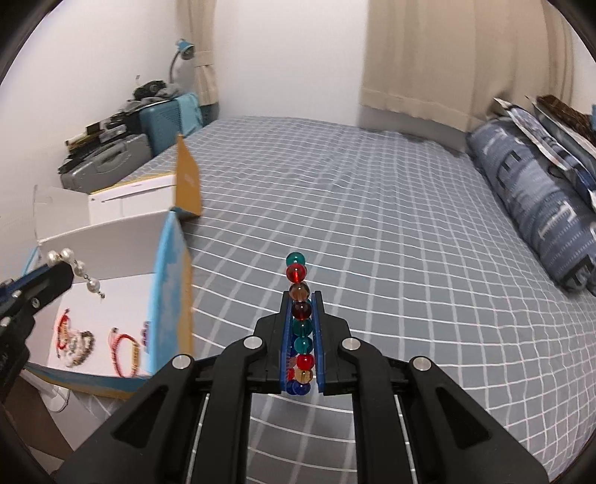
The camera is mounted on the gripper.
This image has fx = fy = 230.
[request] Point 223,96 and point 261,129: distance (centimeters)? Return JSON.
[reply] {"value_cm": 44.1}
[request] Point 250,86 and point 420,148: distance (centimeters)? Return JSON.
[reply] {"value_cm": 96.0}
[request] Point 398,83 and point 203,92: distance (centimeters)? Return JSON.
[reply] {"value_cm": 101.3}
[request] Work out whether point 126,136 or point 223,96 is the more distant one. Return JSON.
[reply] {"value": "point 223,96"}
